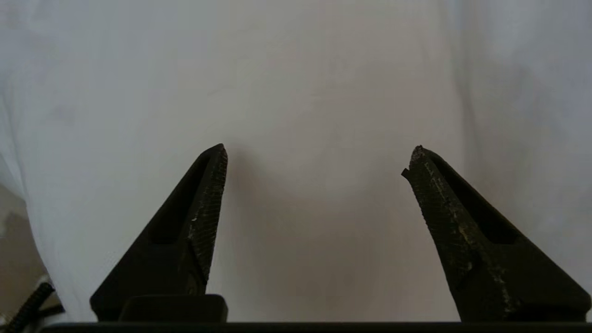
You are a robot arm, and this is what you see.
[INFO] depth at pixel (317, 317) (centimetres): 15.6
[INFO] pixel (394, 184) depth (centimetres): 15.7
[INFO] distance between pixel (107, 98) and pixel (159, 115) (centimetres): 3.0
[INFO] pixel (294, 113) z-depth (centimetres): 15.2
[INFO] lens-to-pixel (159, 115) distance (centimetres): 15.5
[INFO] pixel (275, 144) depth estimate (centimetres): 15.3
[INFO] depth to pixel (107, 98) (centimetres): 15.6
[INFO] pixel (248, 112) distance to camera (centimetres): 15.3
